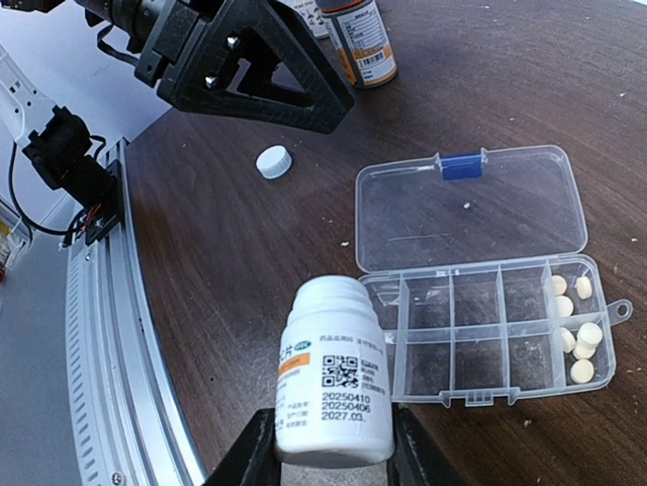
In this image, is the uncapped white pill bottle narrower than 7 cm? Yes.
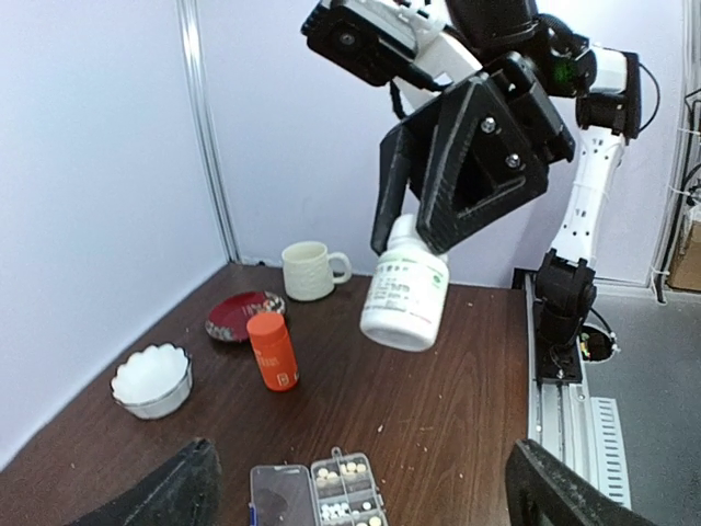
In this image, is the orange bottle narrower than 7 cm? Yes.
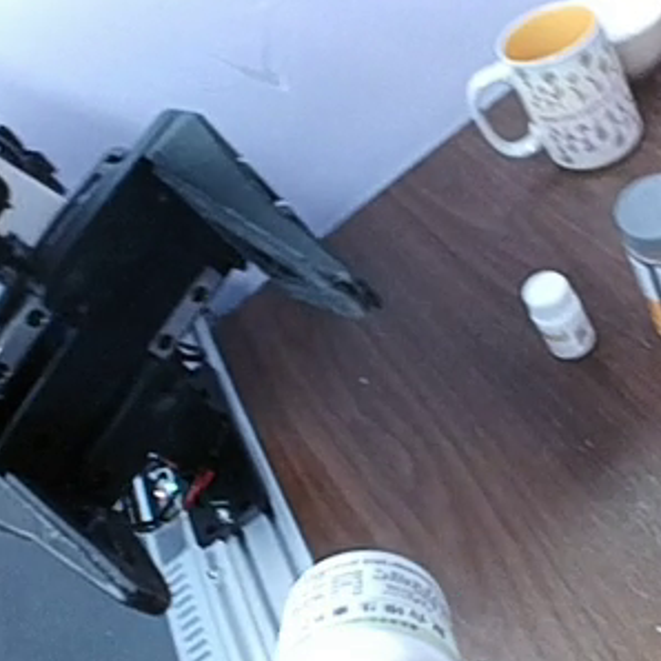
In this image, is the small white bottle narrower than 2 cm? No.
